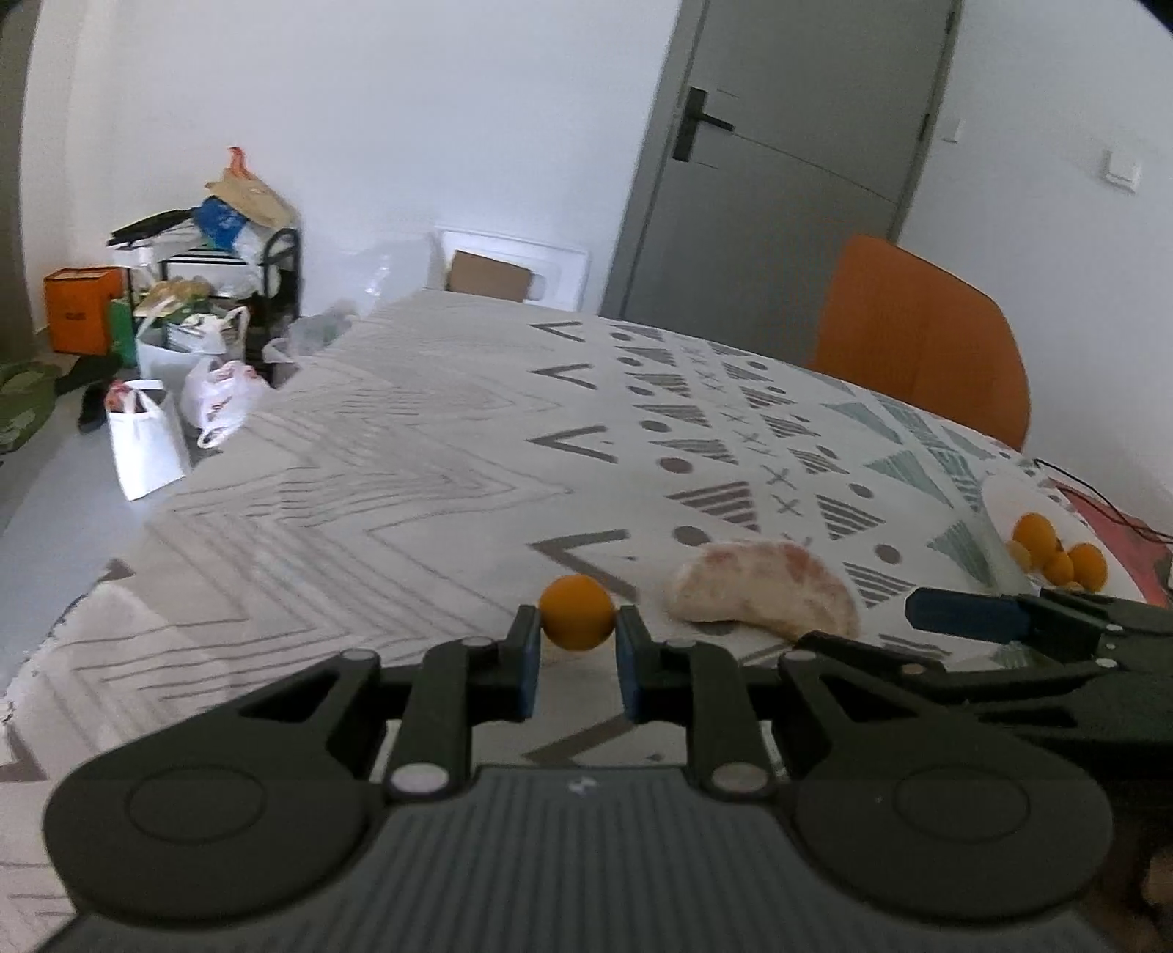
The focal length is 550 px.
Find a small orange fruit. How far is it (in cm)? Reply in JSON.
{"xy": [576, 607], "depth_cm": 14.9}
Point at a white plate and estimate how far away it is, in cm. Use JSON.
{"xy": [1008, 498], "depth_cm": 30.9}
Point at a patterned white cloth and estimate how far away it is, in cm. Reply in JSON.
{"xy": [470, 451], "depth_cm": 26.0}
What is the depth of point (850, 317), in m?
0.649
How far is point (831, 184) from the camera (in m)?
1.374
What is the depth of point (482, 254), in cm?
151.6
